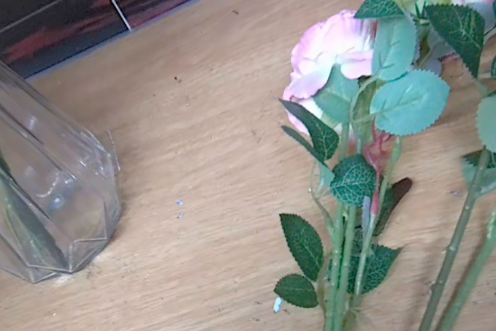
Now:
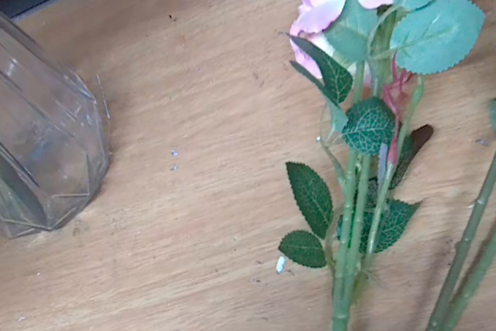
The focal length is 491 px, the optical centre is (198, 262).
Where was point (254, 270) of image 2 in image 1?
[253, 310]
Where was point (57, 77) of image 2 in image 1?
[74, 134]
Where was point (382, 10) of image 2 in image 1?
[362, 80]
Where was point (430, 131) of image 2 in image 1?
[409, 183]
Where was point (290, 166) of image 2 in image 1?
[283, 216]
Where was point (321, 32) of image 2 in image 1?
[309, 97]
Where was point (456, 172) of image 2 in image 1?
[433, 220]
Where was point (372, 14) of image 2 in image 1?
[353, 83]
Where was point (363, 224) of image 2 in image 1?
[350, 268]
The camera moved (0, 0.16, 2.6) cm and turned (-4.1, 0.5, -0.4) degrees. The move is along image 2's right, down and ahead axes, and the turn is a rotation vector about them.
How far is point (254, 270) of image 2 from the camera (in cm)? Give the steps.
Match in image 1: (253, 310)
Lens distortion: small
Without the rotation = (253, 310) rotated by (4.1, -0.5, 0.4) degrees = (248, 275)
Parallax in x = 248 - 254 = -6 px, too small to triangulate
Estimated depth ~ 25.9 cm
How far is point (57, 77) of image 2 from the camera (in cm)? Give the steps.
Match in image 1: (74, 134)
Lens distortion: small, but non-square pixels can throw off triangulation
Estimated depth ~ 30.7 cm
